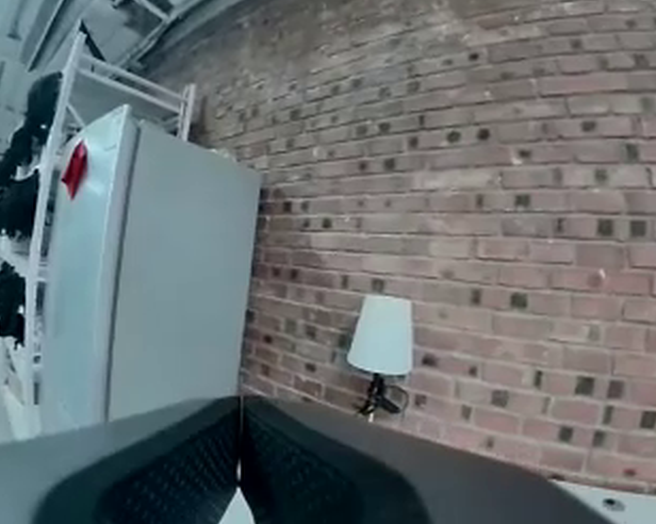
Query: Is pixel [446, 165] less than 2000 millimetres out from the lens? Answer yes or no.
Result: Yes
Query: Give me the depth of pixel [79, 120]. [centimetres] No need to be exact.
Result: About 89 centimetres
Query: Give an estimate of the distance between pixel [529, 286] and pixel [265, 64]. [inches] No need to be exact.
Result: About 48 inches
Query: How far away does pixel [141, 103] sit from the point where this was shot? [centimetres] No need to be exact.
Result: About 119 centimetres
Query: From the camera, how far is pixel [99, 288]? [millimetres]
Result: About 610 millimetres
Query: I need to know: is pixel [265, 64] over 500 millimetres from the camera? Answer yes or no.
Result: Yes
